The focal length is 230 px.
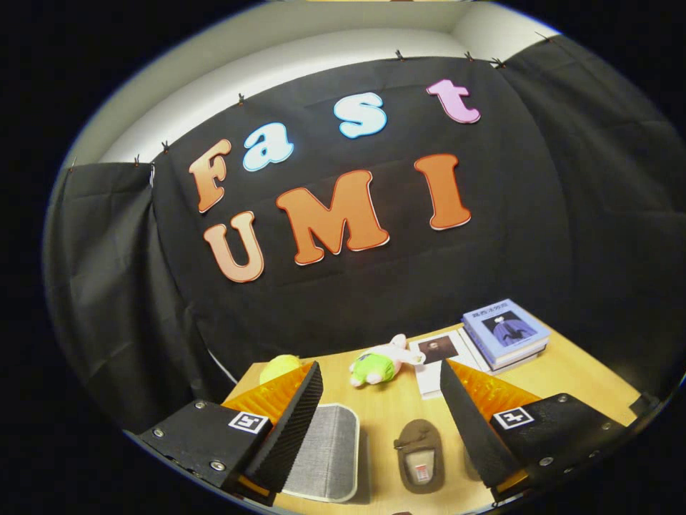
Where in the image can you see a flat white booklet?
(429,379)

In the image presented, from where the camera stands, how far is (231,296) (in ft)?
3.150

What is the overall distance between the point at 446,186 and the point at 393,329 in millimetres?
647

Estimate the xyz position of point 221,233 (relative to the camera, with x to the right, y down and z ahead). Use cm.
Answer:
(-53.6, -12.3, 92.9)

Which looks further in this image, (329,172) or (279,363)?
(329,172)

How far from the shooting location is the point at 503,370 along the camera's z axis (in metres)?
0.403

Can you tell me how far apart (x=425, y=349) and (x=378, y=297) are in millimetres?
300

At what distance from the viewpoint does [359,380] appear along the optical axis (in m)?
0.530

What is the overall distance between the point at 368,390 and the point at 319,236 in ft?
1.975

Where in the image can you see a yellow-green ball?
[280, 368]

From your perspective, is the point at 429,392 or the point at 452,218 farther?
the point at 452,218

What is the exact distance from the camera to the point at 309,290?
886mm

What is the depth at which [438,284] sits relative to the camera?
797 millimetres

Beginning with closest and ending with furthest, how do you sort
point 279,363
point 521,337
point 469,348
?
point 521,337, point 469,348, point 279,363

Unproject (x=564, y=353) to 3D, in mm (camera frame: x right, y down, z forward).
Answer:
(552, 282, 340)

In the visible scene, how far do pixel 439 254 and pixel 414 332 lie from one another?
0.364 metres

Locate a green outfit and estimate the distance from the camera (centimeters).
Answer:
(378, 365), 51.6 centimeters

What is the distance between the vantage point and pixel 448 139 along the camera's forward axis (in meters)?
0.711

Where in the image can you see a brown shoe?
(419, 454)

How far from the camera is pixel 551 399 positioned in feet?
0.163

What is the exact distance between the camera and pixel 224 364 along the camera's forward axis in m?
1.035

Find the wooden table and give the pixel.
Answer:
(582, 379)
